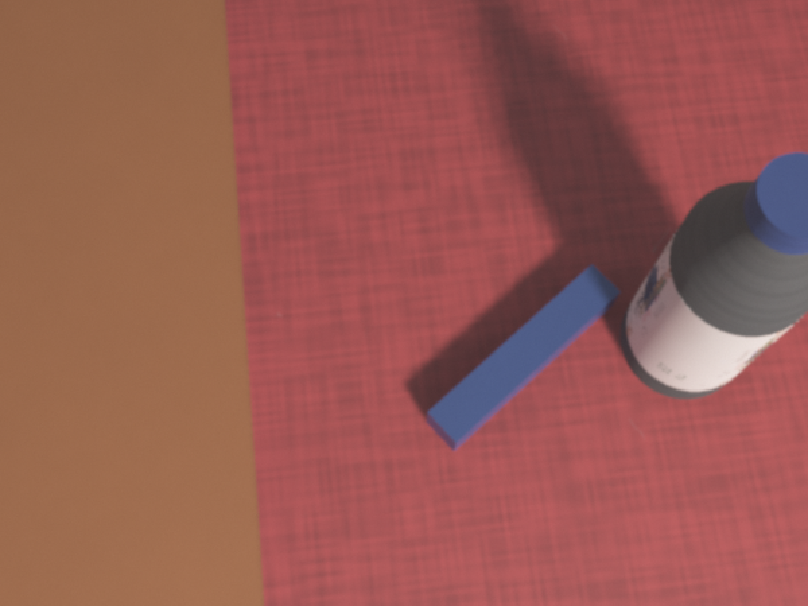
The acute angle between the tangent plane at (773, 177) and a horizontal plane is 0 degrees.
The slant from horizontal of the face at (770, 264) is 65 degrees.
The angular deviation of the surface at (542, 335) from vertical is 90 degrees.
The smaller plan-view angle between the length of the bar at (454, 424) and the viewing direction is 46 degrees.
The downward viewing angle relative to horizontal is 71 degrees.
